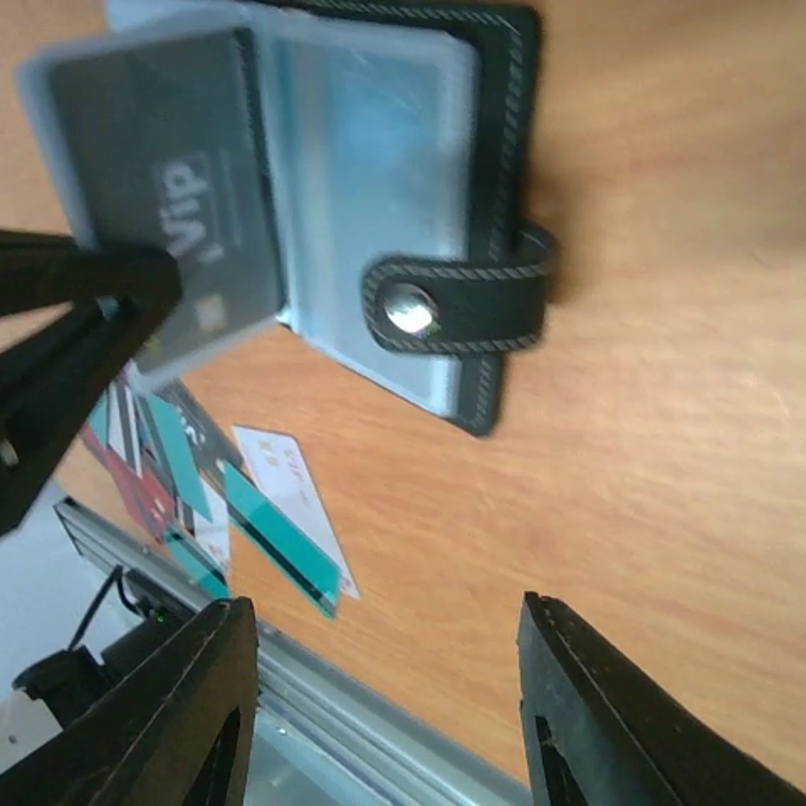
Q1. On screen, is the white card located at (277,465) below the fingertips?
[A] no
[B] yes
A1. A

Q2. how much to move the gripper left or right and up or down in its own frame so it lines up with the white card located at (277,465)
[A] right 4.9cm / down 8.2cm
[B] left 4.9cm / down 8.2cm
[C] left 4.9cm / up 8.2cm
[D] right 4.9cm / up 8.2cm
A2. B

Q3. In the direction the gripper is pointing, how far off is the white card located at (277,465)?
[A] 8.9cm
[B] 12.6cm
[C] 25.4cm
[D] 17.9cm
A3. D

